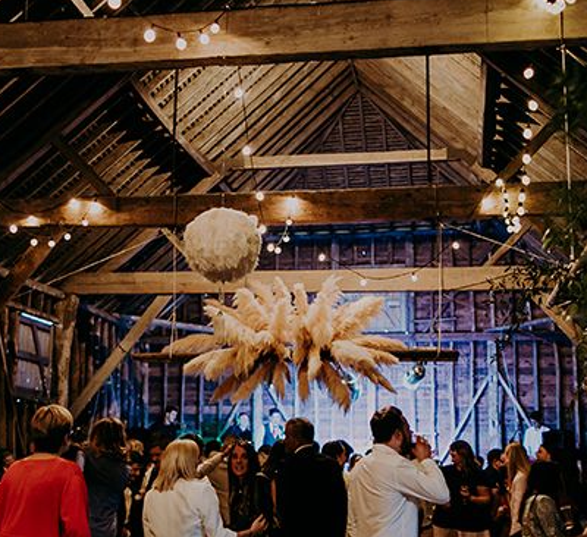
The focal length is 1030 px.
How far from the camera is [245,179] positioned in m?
17.2

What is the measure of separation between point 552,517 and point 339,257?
43.3 ft

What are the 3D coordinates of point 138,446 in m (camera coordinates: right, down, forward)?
(-1.39, 1.60, 9.15)

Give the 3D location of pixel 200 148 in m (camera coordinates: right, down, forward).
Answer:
(-1.27, -1.63, 14.05)

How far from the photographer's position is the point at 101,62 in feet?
21.7

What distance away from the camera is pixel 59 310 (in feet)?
51.5

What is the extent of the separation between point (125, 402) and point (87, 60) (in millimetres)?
12711

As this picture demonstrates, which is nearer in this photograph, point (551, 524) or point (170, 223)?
point (551, 524)

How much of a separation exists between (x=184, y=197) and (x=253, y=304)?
4463 millimetres

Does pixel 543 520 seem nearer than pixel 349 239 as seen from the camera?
Yes

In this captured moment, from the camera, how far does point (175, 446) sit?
5.06m

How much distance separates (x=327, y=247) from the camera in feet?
63.3

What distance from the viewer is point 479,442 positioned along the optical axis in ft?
59.7

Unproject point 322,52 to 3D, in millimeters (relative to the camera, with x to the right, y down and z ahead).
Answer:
(177, -1344, 6421)

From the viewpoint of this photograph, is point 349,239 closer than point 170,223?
No

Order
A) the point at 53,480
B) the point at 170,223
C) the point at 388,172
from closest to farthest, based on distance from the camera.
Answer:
the point at 53,480 < the point at 170,223 < the point at 388,172

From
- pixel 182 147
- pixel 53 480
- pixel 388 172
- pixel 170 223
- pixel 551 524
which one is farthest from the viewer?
pixel 388 172

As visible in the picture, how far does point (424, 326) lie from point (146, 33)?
12.7 m

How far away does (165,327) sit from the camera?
63.5 feet

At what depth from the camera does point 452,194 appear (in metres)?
10.8

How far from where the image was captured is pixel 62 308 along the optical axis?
15.7 metres

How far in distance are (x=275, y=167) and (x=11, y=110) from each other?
5.76 m

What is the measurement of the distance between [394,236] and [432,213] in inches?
320
